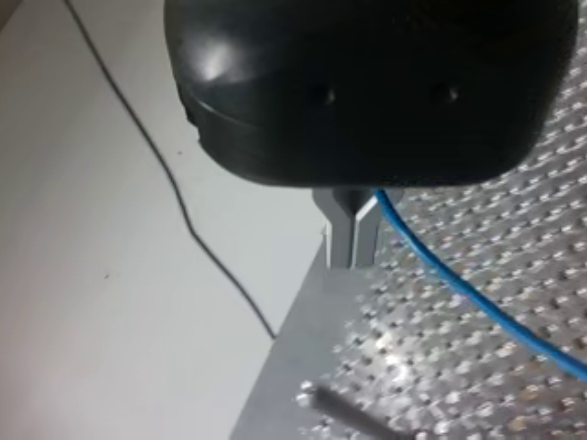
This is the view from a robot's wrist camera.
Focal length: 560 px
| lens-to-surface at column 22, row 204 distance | 1.71 meters |
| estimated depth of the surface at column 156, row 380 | 1.25 meters |
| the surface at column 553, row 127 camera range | 0.41 meters |
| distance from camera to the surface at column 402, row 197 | 0.43 meters |
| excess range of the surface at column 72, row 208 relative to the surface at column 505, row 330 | 1.27 meters |
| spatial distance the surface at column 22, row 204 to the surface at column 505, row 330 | 1.66 meters |
